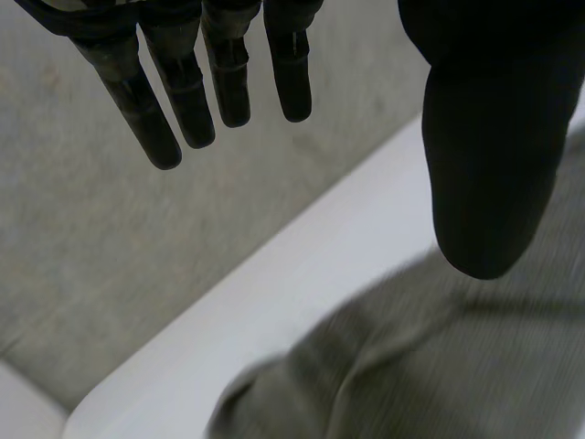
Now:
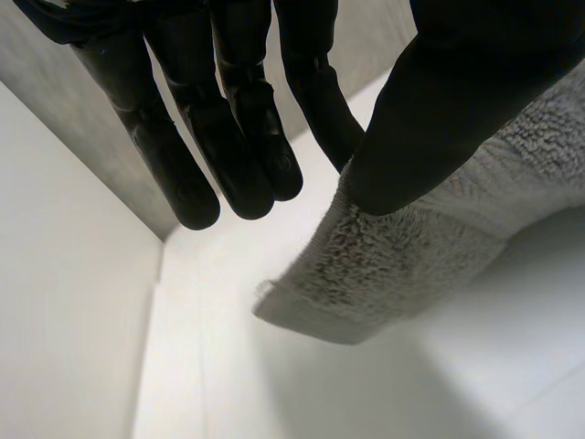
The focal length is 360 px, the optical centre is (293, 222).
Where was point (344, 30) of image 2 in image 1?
[253, 183]
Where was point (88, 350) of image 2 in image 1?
out of view
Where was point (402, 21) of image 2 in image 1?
[306, 171]
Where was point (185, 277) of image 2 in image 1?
out of view
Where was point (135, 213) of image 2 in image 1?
[36, 385]
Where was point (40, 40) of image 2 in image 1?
out of view
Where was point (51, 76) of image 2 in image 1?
out of view
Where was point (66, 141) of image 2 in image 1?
out of view
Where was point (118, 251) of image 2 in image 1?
out of view
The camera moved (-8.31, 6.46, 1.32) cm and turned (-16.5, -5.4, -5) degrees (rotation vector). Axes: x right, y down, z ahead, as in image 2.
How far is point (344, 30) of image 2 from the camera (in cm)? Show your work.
Match in image 1: (253, 183)
Lens distortion: small
Without the rotation = (253, 183) rotated by (16.5, 5.4, 5) degrees = (294, 70)
Disparity in x = 294 − 344 = -50 px
Pixels from centre = 294 − 293 = 1 px
Depth = (focal length × move right − pixels from centre × move ahead) / disparity = (360 × (-8.31) − 1 × 1.32) / (-50) = (-2991.6 − 1.32) / (-50) = -2992.92 / (-50) = 59.9 cm
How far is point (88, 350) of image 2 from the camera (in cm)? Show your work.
Match in image 1: out of view, so can't triangulate
Depth ≈ 33.3 cm
